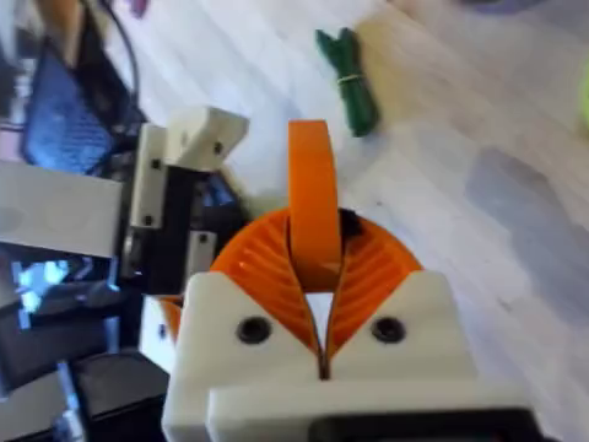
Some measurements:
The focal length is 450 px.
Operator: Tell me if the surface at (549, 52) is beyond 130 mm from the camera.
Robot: Yes.
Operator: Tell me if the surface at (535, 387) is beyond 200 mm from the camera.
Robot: Yes.
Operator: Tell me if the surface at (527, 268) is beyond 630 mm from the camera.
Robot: No.
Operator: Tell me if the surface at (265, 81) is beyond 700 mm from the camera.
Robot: No.
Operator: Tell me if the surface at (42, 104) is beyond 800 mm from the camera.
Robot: Yes.
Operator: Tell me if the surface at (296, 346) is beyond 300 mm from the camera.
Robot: No.
